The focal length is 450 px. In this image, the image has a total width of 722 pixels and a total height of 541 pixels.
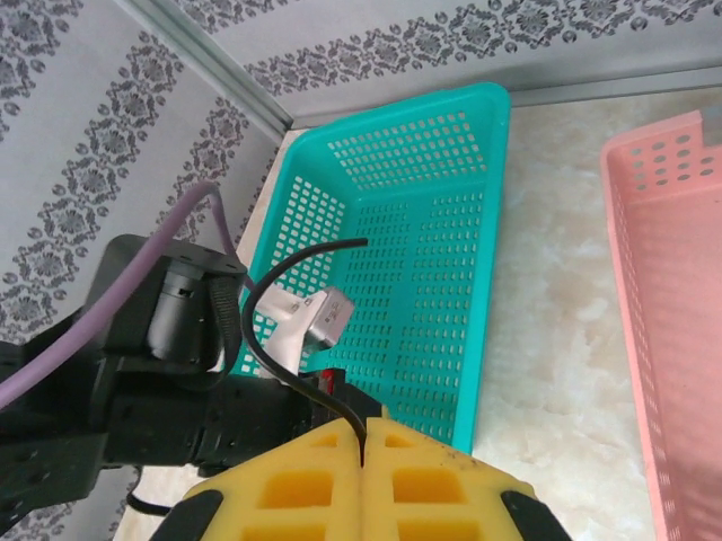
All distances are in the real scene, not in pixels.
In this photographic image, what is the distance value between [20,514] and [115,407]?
0.051 meters

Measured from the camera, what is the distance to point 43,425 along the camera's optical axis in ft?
0.613

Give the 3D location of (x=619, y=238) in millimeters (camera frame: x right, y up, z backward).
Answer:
(186, 27, -316)

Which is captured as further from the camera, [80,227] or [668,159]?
[80,227]

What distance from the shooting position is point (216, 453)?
0.244m

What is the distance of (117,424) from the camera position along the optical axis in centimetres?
21.3

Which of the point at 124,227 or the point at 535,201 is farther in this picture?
the point at 124,227

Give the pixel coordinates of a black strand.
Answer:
[327, 246]

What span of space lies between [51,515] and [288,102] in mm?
689

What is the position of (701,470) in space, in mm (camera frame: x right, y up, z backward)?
(226, -130, -293)

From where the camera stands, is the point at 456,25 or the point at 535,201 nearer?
the point at 535,201

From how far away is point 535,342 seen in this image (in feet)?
1.271

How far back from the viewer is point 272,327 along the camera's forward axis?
0.471 meters

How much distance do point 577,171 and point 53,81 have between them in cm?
60.2

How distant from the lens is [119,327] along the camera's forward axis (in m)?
0.203

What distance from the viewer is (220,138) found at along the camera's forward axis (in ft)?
2.330

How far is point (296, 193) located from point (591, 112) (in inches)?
12.73

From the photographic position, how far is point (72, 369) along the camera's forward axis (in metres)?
0.209
